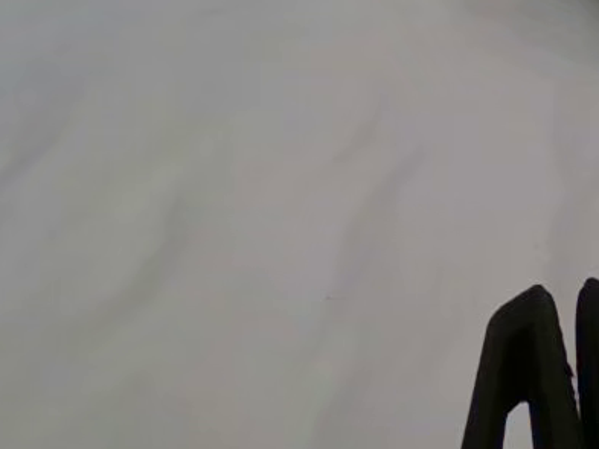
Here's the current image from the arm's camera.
<question>Can you estimate how far the spot at <9, 178> is from the spot at <179, 399>? [cm] Tell me briefly.</question>
<answer>Between the spot at <179, 399> and the spot at <9, 178>, the distance is 11.2 centimeters.</answer>
<question>Judging by depth only, is the spot at <159, 156> nearer to the viewer than the spot at <453, 300>?</question>
<answer>No</answer>
<question>What's the range from the camera to the spot at <179, 399>? [cm] Tell me briefly.</question>
<answer>Looking through the camera, the spot at <179, 399> is about 31.4 centimeters away.</answer>
<question>what is distance of the spot at <403, 359> to the camera
[cm] Tell me briefly.</question>
<answer>From the lens, the spot at <403, 359> is about 30.9 centimeters away.</answer>
